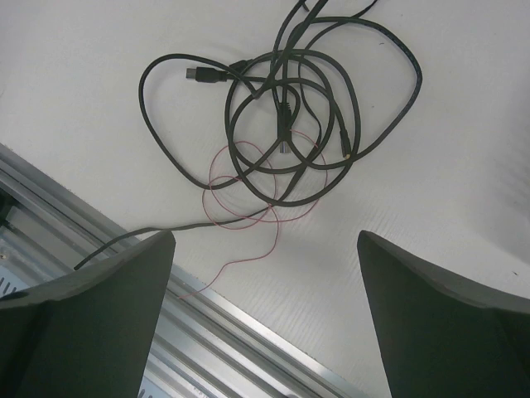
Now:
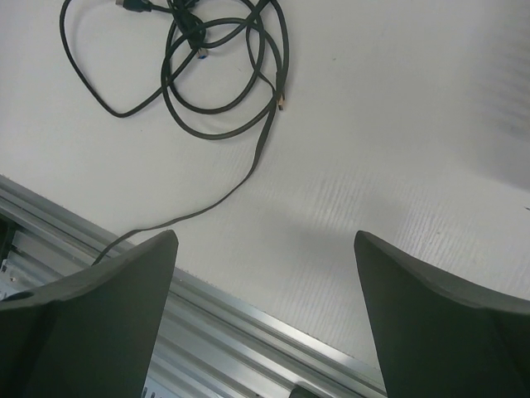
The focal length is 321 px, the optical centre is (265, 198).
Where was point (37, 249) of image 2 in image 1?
[34, 229]
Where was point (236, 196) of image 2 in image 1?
[258, 216]
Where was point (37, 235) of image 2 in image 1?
[36, 215]
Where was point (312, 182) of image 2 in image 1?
[333, 217]
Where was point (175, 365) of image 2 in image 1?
[168, 367]
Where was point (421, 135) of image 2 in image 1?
[439, 193]
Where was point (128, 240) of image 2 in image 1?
[137, 237]
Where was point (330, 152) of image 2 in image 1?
[355, 192]
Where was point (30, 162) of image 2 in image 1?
[39, 137]
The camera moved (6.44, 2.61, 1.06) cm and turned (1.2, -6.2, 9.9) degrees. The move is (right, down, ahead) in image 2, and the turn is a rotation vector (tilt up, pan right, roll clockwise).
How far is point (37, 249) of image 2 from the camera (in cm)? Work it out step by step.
Match in image 1: (34, 229)
Lens distortion: small
Corrected for the turn = (34, 229) rotated by (-1.2, 6.2, -9.9) degrees = (91, 267)
Shift in x = 91 - 37 = 54 px
Pixels from centre = 91 - 265 = -174 px
Depth = (focal length * move right - pixels from centre * move ahead) / shift = (321 * 6.44 - (-174) * 1.06) / 54 = (2067.24 - (-184.44)) / 54 = 2251.68 / 54 = 41.7 cm
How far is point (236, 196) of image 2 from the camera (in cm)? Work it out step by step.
Match in image 1: (258, 216)
Lens distortion: small
Corrected for the turn = (258, 216) rotated by (-1.2, 6.2, -9.9) degrees = (296, 221)
Shift in x = 296 - 236 = 60 px
Pixels from centre = 296 - 265 = 31 px
Depth = (focal length * move right - pixels from centre * move ahead) / shift = (321 * 6.44 - 31 * 1.06) / 60 = (2067.24 - 32.86) / 60 = 2034.38 / 60 = 33.9 cm
